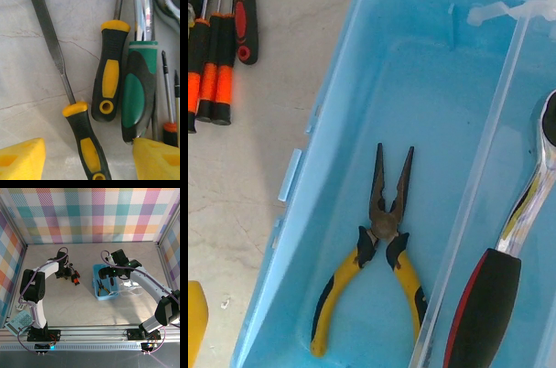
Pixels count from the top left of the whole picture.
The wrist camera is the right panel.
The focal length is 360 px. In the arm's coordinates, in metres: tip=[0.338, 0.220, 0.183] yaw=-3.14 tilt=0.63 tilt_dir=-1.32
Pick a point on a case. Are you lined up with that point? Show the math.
Case: at (428, 90)
Where the gripper would land if lowered vertically: (424, 249)
Offset right in the picture ≈ 0.005 m
Offset up in the picture ≈ 0.115 m
Picture right, in the arm's axes = (cos(yaw), sin(yaw)) = (cos(-3.14), sin(-3.14)) = (-1.000, -0.002)
Picture up, in the arm's axes = (-sin(yaw), cos(yaw)) = (0.002, -1.000)
Move = offset right · picture right + offset up · picture up = 0.005 · (-1.000, -0.002) + 0.115 · (0.002, -1.000) = (-0.005, -0.115) m
Goal = tip + move = (0.338, 0.220) + (-0.005, -0.115) = (0.333, 0.105) m
Length of the move = √((-0.005)² + (-0.115)²) = 0.115 m
Lined up (within 0.02 m)? 0.115 ≥ 0.02, so no
